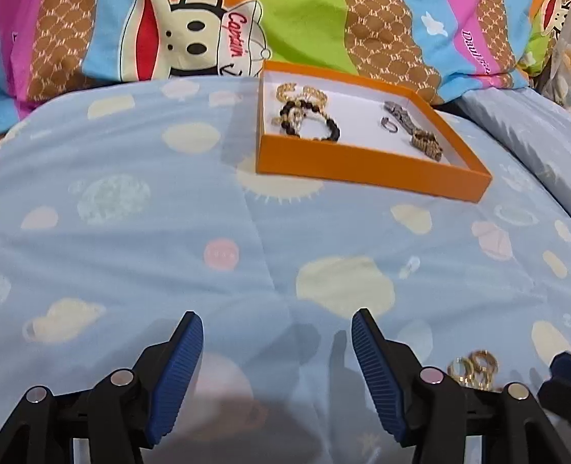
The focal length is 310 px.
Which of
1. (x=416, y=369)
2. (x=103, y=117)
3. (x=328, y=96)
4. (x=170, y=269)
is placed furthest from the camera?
(x=328, y=96)

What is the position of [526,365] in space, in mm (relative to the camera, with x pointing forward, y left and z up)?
(141, -153, -83)

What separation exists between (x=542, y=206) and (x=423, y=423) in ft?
1.193

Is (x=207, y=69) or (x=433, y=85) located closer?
(x=207, y=69)

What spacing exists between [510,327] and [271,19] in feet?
1.526

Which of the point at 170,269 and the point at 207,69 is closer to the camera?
the point at 170,269

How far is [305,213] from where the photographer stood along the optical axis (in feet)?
0.664

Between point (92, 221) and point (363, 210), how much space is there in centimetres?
17.9

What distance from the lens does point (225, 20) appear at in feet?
1.230

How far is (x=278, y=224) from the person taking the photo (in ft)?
0.627

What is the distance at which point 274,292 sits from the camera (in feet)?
0.519

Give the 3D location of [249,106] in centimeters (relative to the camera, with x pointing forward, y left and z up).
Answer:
(30.1, 3.6, 12.8)

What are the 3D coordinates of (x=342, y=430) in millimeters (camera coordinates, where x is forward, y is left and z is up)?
(113, -25, -85)

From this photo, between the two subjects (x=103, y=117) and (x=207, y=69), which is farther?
(x=207, y=69)

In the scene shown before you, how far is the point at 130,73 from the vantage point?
35.3 cm

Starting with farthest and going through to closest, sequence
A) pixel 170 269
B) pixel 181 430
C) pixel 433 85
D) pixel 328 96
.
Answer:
pixel 433 85, pixel 328 96, pixel 170 269, pixel 181 430

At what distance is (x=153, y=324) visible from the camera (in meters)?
0.134

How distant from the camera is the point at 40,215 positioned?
0.162 meters

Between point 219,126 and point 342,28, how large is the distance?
1.033 feet

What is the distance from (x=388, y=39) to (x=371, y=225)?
0.420m

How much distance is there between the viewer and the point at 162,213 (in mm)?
183

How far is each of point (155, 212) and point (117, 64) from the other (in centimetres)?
31.1

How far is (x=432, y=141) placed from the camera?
300 millimetres
